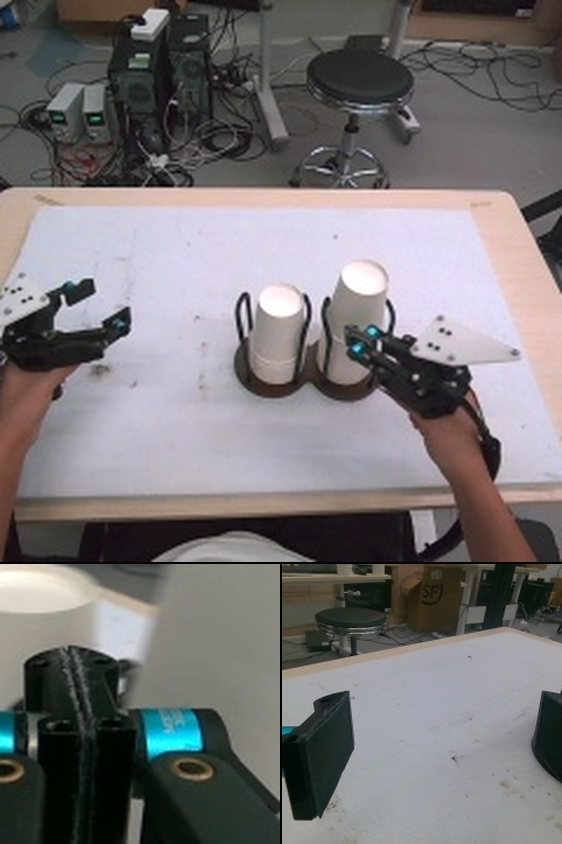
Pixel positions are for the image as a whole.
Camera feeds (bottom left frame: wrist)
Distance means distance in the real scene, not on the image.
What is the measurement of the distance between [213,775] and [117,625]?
473 mm

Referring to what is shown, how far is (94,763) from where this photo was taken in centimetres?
8.3

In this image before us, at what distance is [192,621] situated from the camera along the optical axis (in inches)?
4.49

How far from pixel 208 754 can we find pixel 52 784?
2.6 centimetres

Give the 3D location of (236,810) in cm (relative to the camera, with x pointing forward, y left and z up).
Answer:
(6.7, -1.2, -1.3)

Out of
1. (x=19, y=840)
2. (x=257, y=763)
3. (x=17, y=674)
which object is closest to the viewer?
(x=19, y=840)

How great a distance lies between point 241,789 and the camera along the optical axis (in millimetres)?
72

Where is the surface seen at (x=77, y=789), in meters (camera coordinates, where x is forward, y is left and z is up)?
(0.083, 0.010, -0.014)

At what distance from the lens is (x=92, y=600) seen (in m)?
0.19

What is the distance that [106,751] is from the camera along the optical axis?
0.08m

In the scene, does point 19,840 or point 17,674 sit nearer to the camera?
point 19,840

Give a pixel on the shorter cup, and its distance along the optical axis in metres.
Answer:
(22, 635), 0.170 metres

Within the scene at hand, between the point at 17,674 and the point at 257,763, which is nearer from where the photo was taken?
the point at 257,763

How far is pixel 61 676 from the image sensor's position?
0.10 metres

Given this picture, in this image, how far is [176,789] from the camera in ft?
0.23

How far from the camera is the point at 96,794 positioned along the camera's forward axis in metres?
0.09

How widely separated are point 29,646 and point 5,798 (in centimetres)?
11.5
